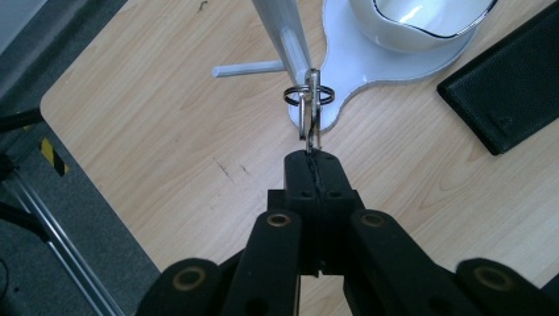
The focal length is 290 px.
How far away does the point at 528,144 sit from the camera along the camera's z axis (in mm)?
290

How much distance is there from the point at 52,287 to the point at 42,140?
1.945ft

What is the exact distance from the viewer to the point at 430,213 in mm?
301

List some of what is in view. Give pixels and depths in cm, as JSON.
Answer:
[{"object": "thin white peg", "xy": [247, 69], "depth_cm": 19.5}]

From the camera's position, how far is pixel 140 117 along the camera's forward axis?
383 mm

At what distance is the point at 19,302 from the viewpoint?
44.65 inches

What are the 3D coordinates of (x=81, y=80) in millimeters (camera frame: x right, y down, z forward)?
(-286, -112, 409)

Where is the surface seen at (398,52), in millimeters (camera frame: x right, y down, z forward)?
(118, -106, 283)

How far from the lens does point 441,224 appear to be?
0.298 meters

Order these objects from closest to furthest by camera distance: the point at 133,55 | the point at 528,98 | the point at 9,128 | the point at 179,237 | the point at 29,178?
the point at 528,98 < the point at 179,237 < the point at 133,55 < the point at 9,128 < the point at 29,178

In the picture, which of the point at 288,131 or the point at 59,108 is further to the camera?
the point at 59,108

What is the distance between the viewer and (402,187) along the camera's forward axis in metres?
0.309

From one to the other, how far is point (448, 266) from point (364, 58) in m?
0.238

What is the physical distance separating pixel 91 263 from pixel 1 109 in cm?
77.4

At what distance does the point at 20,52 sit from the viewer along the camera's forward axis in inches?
45.76

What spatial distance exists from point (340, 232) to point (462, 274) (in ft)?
0.101

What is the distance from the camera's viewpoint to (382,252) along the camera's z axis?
0.061 meters

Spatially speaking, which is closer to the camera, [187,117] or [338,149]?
[338,149]
